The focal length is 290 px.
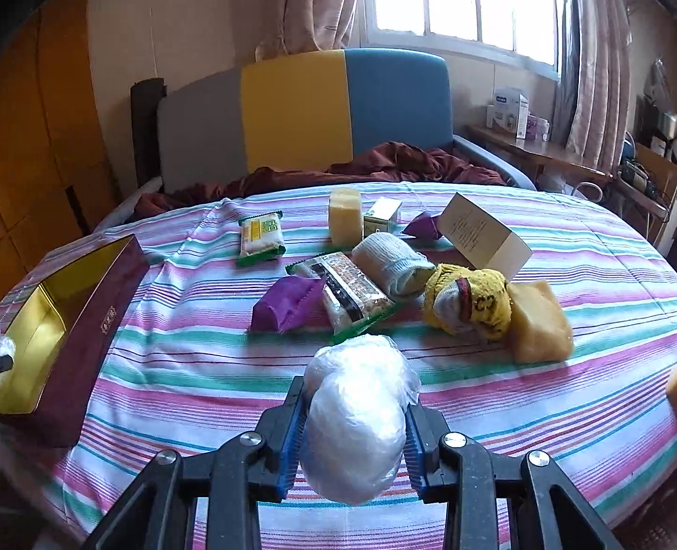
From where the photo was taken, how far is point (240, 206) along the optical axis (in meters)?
0.453

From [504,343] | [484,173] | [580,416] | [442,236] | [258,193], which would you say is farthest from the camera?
[484,173]

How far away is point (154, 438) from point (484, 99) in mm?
1600

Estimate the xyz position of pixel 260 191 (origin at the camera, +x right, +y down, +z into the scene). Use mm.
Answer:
(-148, -162, 521)

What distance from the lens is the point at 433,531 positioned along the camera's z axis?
0.327 ft

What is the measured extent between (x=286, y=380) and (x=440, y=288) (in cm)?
13.2

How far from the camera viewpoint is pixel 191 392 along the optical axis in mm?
179

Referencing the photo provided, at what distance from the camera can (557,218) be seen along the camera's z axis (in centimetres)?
40.2

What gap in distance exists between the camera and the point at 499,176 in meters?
0.634

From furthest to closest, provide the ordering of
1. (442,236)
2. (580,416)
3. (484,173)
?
(484,173)
(442,236)
(580,416)

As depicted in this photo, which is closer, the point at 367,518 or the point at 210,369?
the point at 367,518

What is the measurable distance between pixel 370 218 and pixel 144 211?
560 mm

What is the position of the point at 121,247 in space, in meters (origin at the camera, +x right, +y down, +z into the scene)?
(-0.272, -0.044, 0.286)

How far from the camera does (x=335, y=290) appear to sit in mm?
230

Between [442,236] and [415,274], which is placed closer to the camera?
[415,274]

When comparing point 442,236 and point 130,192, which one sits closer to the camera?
point 442,236

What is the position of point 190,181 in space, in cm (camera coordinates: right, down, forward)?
(-57.1, -37.8, 97.6)

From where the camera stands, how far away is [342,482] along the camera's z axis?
0.065 meters

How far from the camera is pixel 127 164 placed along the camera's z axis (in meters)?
1.139

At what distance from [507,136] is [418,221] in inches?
42.16

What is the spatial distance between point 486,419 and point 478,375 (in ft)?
0.119

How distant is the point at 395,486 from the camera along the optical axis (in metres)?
0.124
